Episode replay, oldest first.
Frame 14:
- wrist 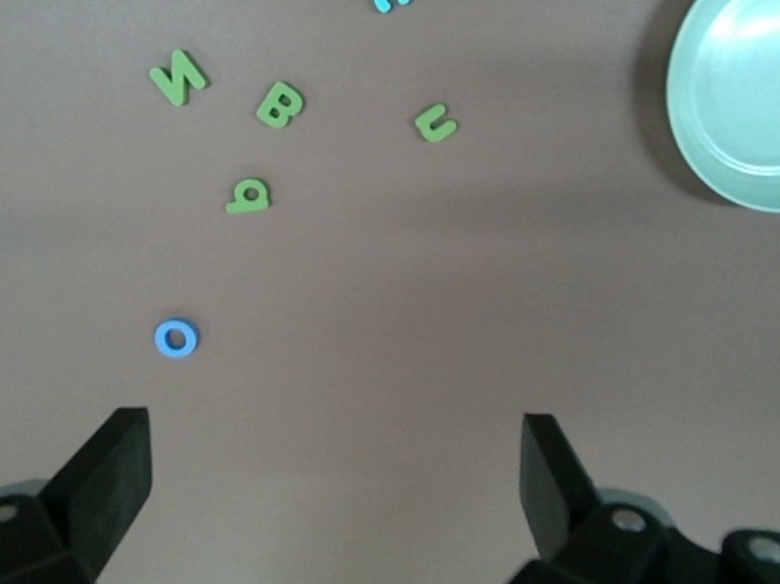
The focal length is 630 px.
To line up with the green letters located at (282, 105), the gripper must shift left.
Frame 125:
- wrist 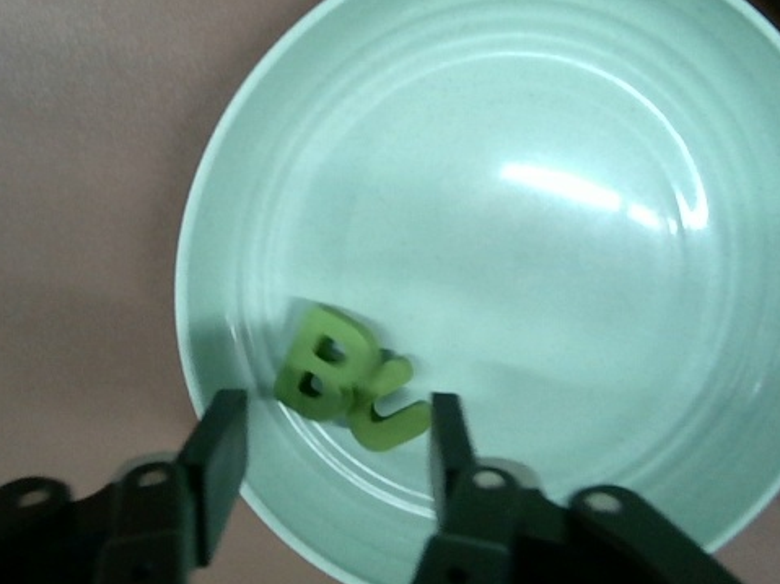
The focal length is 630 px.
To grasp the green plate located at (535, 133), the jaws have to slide right.
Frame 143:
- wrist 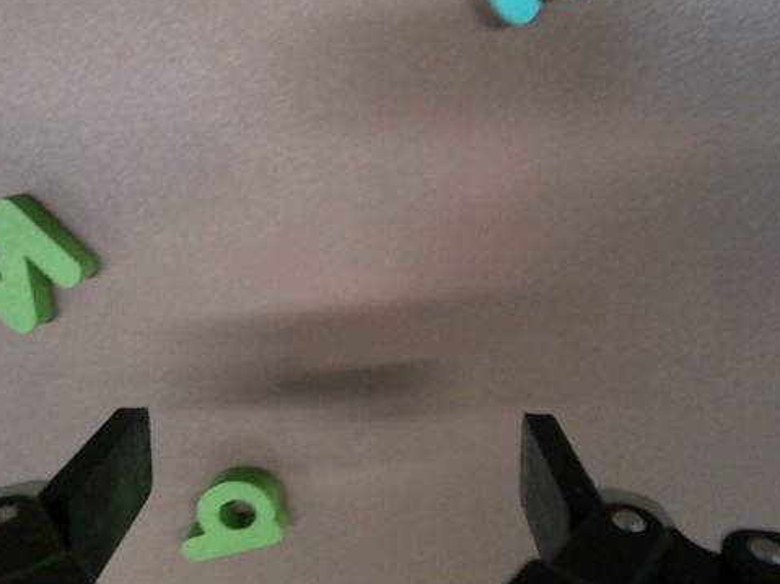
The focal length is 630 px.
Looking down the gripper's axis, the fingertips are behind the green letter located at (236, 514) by 29 millimetres.
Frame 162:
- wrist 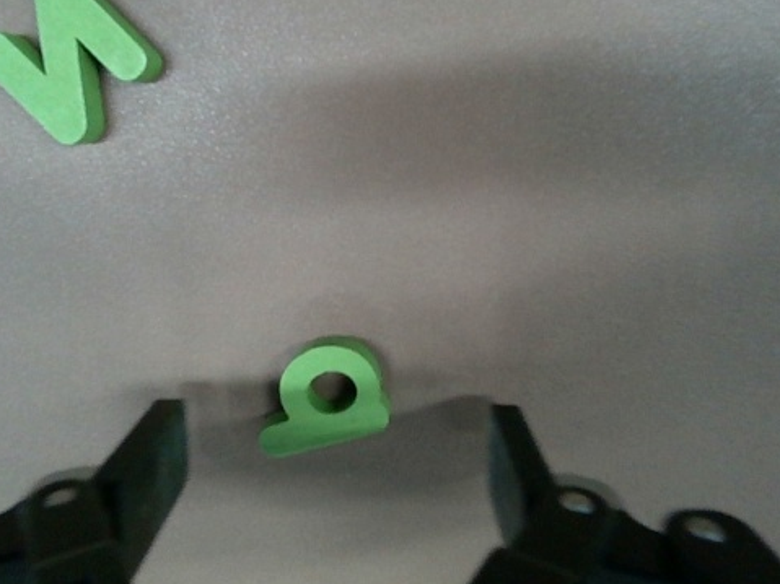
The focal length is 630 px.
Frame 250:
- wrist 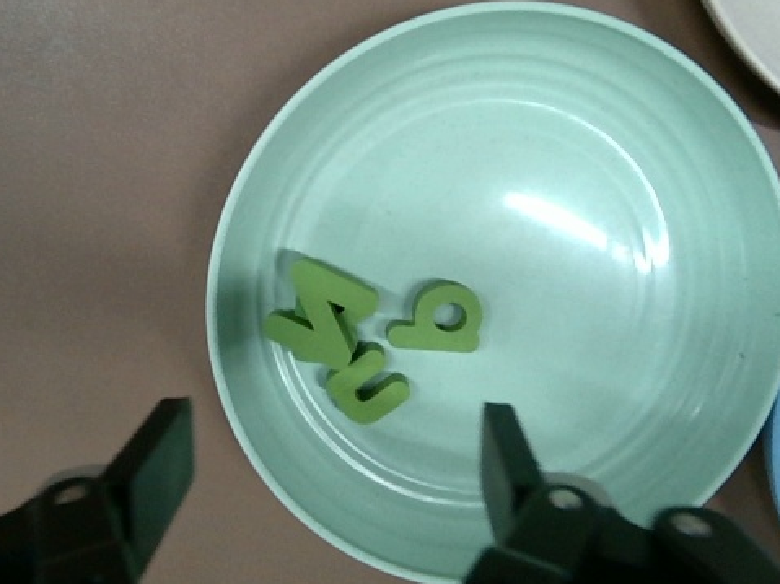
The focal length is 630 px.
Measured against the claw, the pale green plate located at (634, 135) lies right.
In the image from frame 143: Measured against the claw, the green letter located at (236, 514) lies left.
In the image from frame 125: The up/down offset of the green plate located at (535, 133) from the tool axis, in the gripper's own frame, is 82 millimetres up.
